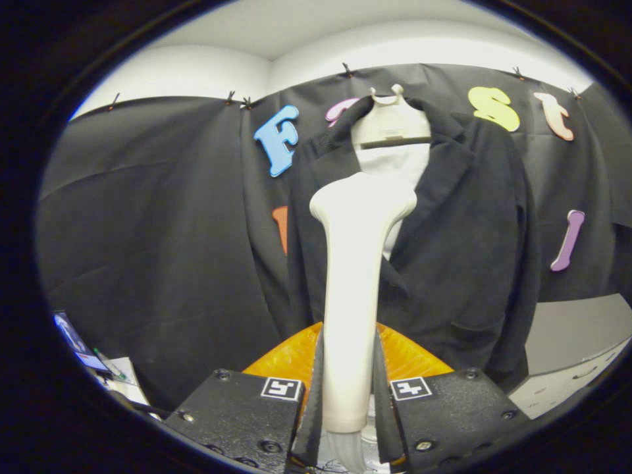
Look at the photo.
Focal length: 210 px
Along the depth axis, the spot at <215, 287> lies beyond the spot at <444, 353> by 25 in.
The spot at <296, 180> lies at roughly 15 in from the camera.
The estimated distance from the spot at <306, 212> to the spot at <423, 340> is 12 in.
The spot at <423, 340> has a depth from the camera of 10 in.
